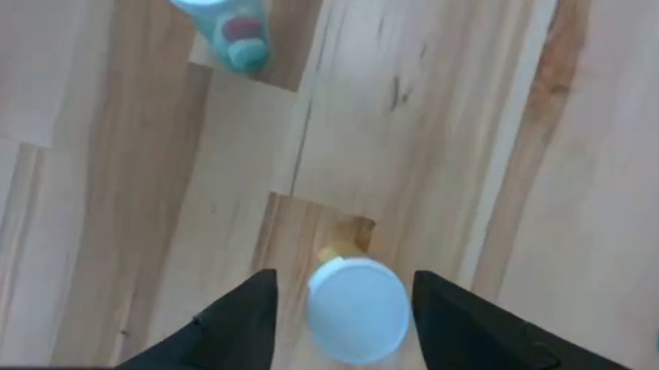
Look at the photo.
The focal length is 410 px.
gripper opening for the small yellow bottle (m) ... 0.026
